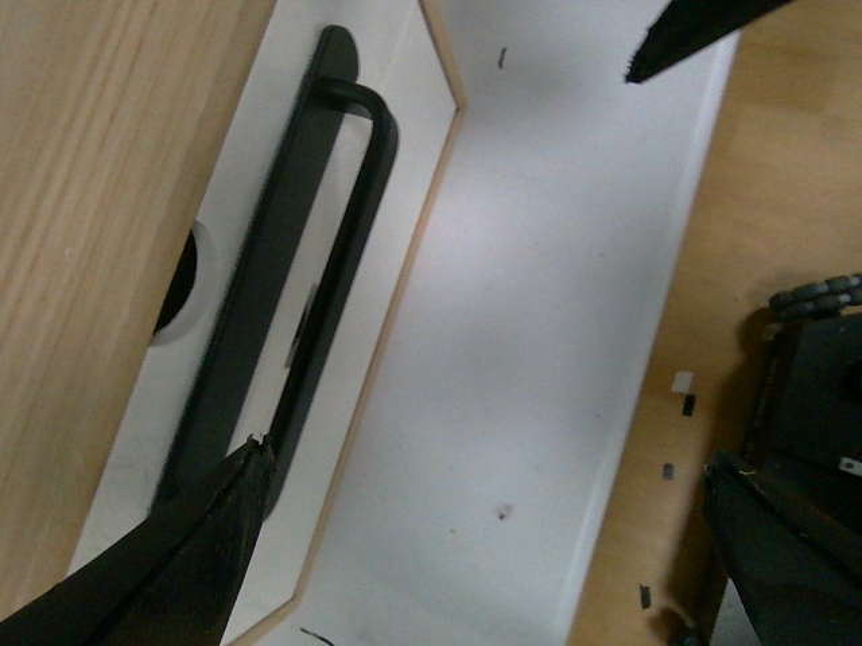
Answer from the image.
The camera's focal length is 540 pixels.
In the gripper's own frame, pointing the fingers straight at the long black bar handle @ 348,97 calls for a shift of 4 centimetres to the left and 5 centimetres up.
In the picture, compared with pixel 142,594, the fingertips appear higher.
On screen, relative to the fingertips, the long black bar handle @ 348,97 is higher.
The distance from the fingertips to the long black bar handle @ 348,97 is 14 centimetres.
